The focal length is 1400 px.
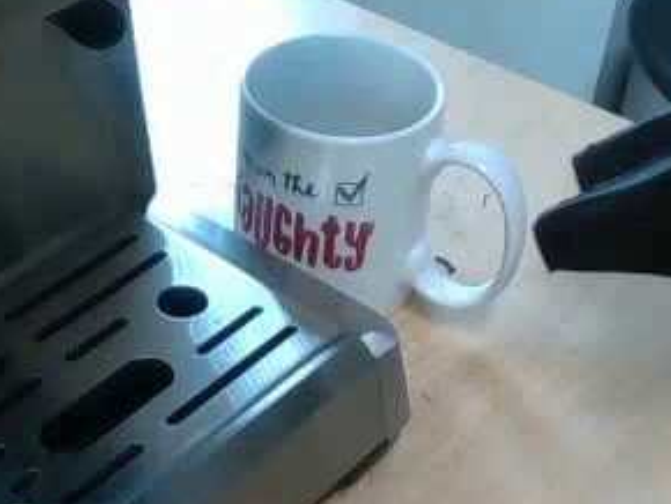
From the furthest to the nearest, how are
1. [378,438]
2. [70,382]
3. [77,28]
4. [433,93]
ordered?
[433,93] > [378,438] > [70,382] > [77,28]

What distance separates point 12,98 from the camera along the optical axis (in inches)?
18.29

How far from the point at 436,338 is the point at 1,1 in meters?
0.316

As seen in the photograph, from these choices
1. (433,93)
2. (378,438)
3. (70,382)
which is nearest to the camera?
(70,382)

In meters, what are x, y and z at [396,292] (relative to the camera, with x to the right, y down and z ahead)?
(0.025, 0.017, 0.579)

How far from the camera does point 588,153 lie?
1.724ft

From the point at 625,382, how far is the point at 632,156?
10.1cm

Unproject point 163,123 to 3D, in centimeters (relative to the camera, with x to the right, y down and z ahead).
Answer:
(-8.5, -6.3, 69.5)

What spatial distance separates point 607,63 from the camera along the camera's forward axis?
1411mm

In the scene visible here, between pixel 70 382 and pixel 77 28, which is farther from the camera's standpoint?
pixel 70 382

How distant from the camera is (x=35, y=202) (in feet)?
1.633

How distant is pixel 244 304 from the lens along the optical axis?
503mm

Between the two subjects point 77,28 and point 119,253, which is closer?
point 77,28

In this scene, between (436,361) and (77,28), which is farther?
(436,361)

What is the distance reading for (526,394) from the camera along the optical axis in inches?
21.92

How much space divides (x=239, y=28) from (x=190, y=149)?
0.123m

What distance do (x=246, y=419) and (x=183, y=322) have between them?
54 millimetres

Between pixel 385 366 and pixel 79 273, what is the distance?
11.7 cm

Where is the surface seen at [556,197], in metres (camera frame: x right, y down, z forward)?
(0.102, -0.025, 0.669)

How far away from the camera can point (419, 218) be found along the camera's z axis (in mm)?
557

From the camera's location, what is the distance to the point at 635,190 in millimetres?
477

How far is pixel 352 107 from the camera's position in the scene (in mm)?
597

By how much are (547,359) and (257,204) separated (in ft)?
0.436
